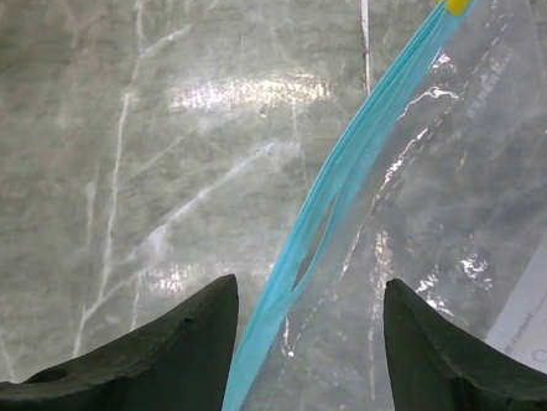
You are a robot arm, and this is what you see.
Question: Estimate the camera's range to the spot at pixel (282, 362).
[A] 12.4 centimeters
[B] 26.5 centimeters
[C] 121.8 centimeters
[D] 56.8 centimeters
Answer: B

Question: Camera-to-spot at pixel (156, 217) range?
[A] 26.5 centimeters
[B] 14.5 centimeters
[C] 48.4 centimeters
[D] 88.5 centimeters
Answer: A

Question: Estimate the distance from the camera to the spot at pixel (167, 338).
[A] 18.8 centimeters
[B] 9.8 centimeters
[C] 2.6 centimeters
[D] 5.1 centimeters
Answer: B

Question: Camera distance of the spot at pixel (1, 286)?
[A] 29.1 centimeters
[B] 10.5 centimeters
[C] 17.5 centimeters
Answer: A

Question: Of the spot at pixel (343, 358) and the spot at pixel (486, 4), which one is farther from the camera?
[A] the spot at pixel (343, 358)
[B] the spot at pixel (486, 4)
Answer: A

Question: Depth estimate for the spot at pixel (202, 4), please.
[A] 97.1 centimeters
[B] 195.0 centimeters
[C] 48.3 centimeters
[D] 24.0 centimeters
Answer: D

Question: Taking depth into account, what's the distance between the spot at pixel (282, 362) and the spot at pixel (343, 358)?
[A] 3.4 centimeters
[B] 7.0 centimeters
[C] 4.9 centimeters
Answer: A

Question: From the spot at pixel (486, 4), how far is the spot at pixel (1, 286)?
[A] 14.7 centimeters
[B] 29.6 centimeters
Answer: B

